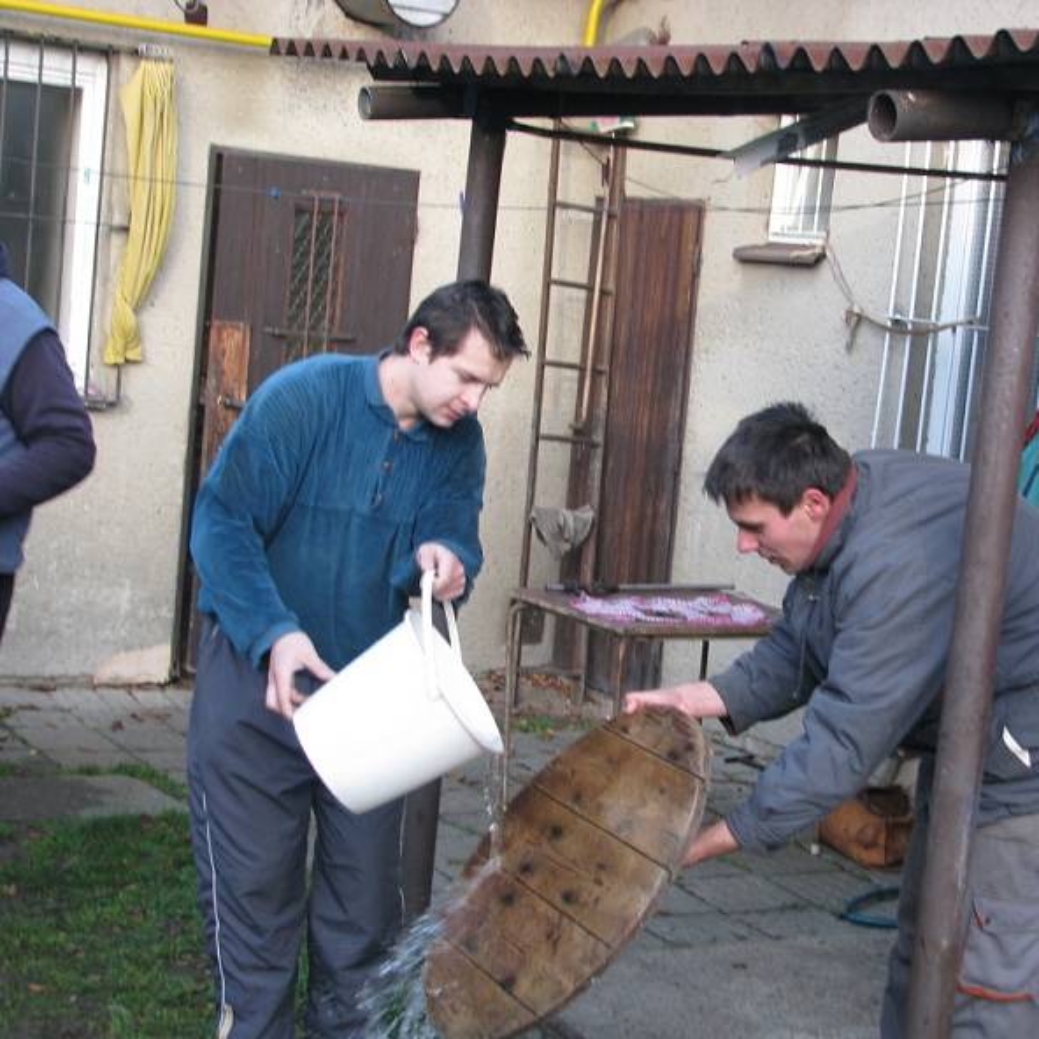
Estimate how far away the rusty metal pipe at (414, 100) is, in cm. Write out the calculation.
Edge pixels: (357, 102), (465, 102)
True size ≈ 29.7 cm
Apparent size = 465 - 357 = 108 px
Focal length ≈ 1850 px
Depth = focal length · true size / apparent size = 1850 · 29.7 / 108 = 508.8 cm
